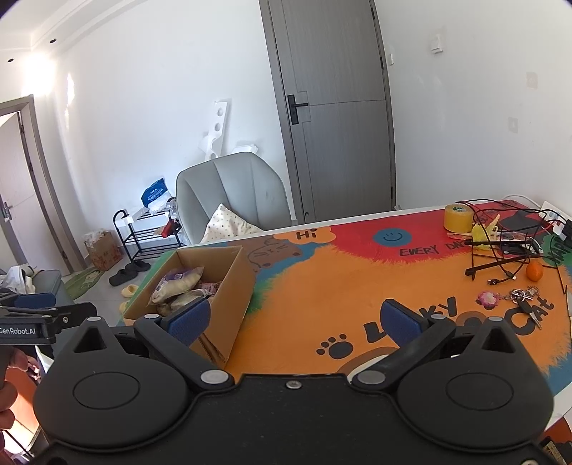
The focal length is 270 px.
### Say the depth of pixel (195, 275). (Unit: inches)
19.1 in.

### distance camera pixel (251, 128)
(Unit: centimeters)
191.3 cm.

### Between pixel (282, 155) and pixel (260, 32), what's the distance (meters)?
1.020 m.

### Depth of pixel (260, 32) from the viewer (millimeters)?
1551 mm.

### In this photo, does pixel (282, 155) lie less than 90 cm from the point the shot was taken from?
No.

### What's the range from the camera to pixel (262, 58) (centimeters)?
165.9 cm.

